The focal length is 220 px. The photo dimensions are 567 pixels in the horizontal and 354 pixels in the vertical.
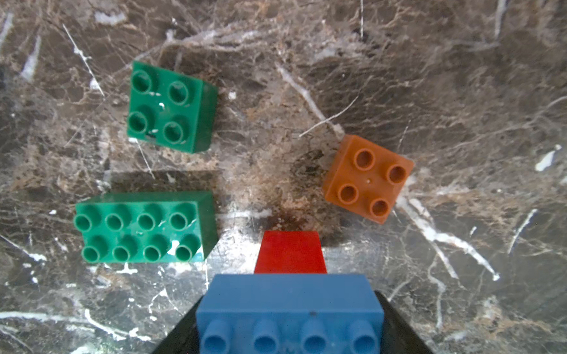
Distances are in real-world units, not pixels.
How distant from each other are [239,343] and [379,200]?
7.9cm

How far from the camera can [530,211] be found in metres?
0.117

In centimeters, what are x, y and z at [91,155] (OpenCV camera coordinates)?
(-11.0, -1.2, 12.9)

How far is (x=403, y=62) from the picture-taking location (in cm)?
10.7

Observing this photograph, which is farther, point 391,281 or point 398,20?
point 391,281

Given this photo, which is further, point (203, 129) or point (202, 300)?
point (203, 129)

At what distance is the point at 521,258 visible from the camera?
0.123 meters

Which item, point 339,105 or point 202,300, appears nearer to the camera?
point 202,300

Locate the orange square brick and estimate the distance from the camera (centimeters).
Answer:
(368, 179), 10.0 centimeters

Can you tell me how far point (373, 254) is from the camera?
129 mm

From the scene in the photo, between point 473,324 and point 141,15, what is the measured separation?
256 millimetres

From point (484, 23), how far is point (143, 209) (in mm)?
187

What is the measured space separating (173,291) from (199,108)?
0.374 feet

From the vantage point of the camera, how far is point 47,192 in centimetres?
13.5

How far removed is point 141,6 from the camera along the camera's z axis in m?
0.111

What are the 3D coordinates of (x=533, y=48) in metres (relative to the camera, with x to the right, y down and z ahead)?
(0.123, -0.059, 0.102)

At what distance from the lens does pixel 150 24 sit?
113 millimetres

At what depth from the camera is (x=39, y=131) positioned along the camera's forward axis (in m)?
0.128

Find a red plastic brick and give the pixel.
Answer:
(290, 253)

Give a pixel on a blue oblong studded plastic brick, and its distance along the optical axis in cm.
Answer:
(289, 303), 7.5 cm

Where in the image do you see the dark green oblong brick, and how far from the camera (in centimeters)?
(144, 228), 10.9 centimeters
